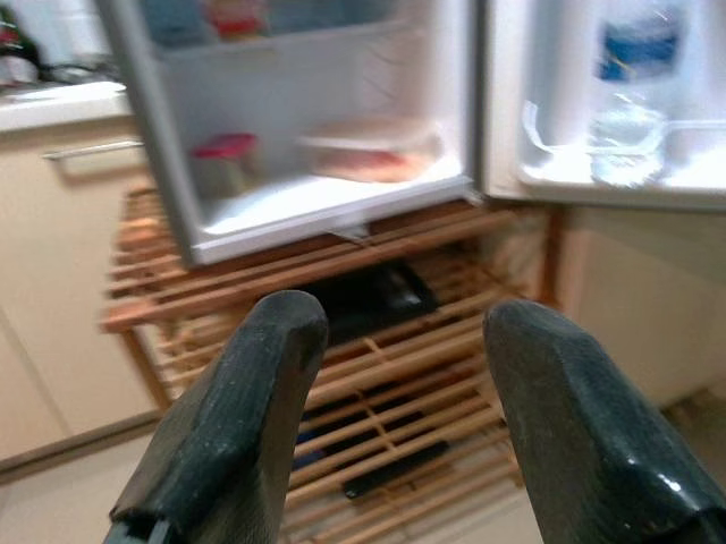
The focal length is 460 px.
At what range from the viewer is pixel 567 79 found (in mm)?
462

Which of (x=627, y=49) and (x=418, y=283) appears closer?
(x=627, y=49)

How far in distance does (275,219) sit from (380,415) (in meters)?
0.416

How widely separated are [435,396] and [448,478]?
0.223m

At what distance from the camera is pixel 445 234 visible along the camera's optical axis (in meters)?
0.577

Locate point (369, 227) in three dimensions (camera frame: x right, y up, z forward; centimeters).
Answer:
(0.2, 5.9, 60.8)

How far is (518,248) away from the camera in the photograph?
0.721 m

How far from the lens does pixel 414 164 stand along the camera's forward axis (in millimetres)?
649

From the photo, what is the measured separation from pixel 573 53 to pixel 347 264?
12.55 inches

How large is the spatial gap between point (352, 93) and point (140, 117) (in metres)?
0.361

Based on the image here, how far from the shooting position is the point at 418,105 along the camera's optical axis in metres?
0.642

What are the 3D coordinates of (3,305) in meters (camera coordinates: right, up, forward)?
(-0.695, -0.063, 0.881)

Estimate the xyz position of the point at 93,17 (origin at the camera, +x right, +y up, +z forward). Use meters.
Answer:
(-0.250, 0.232, 0.420)

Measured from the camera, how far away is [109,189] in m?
0.864

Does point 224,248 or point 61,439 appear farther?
point 61,439

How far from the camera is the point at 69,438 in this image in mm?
1052

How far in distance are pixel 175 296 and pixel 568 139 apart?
44.6 centimetres

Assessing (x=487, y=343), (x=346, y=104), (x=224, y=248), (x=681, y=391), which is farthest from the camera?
(x=681, y=391)

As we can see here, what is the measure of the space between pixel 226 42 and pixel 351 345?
0.433 meters

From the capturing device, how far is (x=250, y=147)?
65.8 centimetres

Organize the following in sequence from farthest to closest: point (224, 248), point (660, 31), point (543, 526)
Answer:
point (224, 248) > point (660, 31) > point (543, 526)

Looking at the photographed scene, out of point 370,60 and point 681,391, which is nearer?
point 370,60

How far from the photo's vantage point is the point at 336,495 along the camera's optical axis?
933mm
